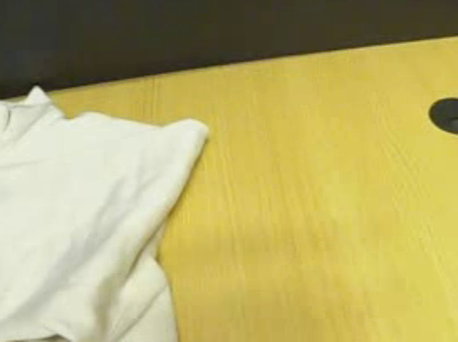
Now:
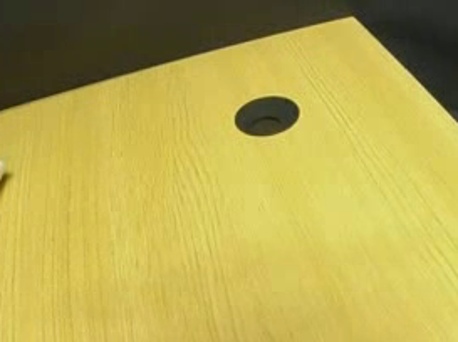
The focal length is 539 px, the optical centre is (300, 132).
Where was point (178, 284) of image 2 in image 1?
[405, 263]
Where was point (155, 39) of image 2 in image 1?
[351, 29]
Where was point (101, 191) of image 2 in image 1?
[314, 170]
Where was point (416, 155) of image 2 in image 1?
out of view
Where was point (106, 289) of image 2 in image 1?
[336, 263]
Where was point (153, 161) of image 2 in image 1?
[360, 147]
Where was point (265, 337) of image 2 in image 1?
out of view
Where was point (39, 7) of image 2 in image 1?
out of view
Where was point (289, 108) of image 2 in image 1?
out of view
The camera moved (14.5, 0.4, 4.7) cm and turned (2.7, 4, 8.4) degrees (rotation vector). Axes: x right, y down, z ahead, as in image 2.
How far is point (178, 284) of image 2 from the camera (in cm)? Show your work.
In image 1: (405, 263)
Lens distortion: too large to triangulate
Depth by eye ≈ 32.9 cm
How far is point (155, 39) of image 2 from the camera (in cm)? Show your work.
In image 1: (351, 29)
Lens distortion: too large to triangulate
Depth by eye ≈ 52.4 cm
